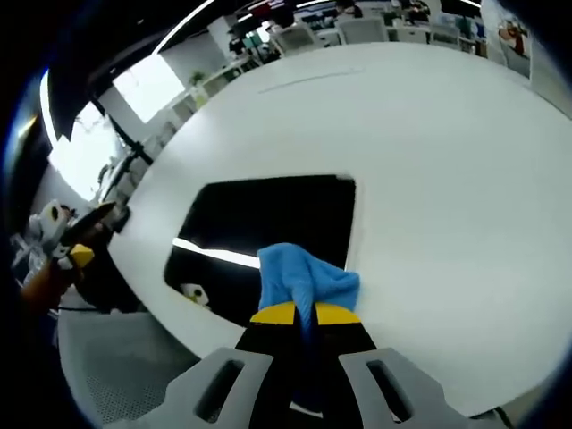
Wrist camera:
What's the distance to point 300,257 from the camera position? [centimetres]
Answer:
13.1 cm.
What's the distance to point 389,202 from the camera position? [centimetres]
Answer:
15.3 cm.
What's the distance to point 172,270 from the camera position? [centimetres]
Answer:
20.4 cm.
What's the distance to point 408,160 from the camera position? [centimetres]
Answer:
16.8 cm.
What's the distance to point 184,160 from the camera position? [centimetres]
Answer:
39.0 cm.
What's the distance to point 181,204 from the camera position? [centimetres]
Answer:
28.1 cm.
